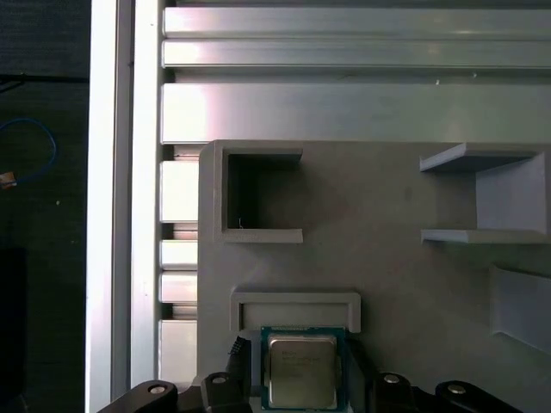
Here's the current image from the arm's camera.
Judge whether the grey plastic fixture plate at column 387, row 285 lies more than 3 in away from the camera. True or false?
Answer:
true
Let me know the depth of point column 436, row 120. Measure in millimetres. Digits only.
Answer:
172
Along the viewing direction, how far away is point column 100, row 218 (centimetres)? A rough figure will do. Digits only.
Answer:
17
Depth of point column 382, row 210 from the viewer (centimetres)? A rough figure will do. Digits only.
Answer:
16
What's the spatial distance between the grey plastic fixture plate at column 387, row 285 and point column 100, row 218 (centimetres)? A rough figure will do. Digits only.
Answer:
15
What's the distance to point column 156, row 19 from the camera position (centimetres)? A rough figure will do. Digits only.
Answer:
17
